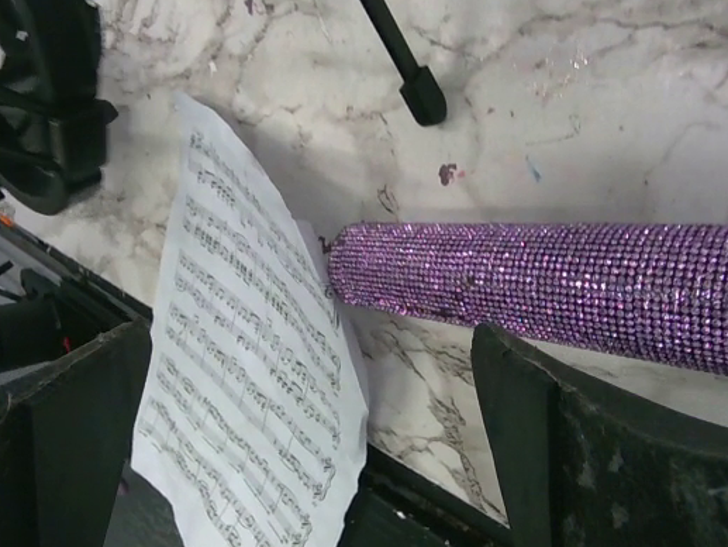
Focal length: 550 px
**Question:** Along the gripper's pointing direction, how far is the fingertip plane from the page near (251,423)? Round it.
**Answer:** 0.07 metres

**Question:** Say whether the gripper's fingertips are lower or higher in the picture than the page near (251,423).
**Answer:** Higher

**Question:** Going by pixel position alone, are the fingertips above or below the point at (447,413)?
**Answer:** Above

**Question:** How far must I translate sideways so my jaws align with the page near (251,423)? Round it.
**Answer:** Left 0.04 metres

